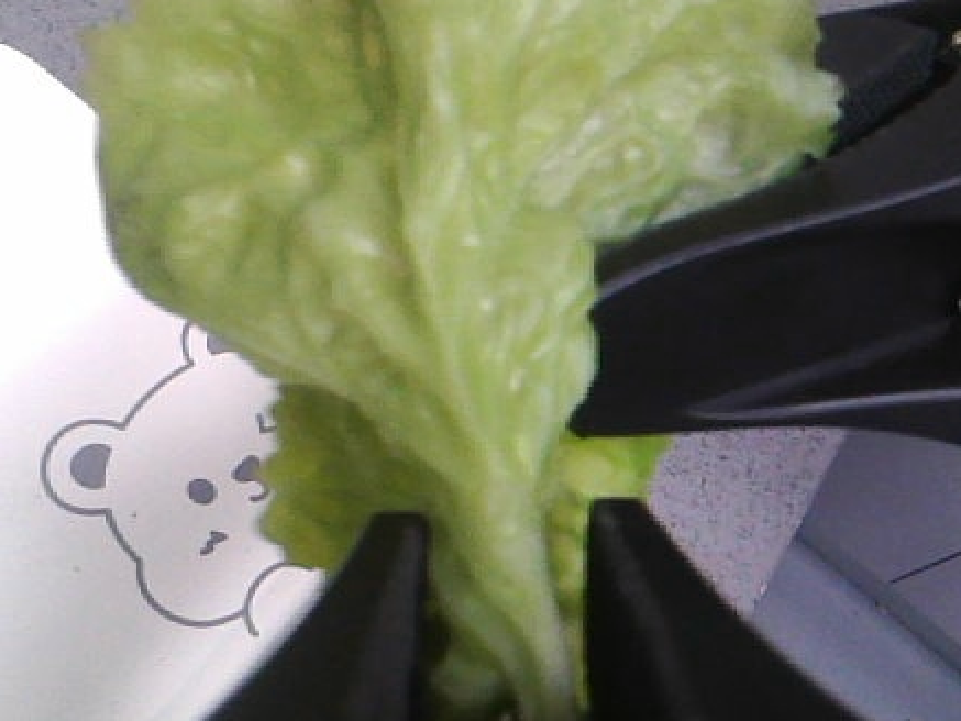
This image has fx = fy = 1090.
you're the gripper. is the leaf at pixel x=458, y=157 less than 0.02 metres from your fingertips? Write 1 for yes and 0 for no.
0
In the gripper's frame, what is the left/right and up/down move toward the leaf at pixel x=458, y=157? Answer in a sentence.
The sideways and vertical offset from the gripper's axis to the leaf at pixel x=458, y=157 is 0.004 metres left and 0.044 metres up.
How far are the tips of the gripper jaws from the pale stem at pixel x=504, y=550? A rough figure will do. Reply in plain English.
Straight-line range from the fingertips to the pale stem at pixel x=504, y=550: 1 centimetre.
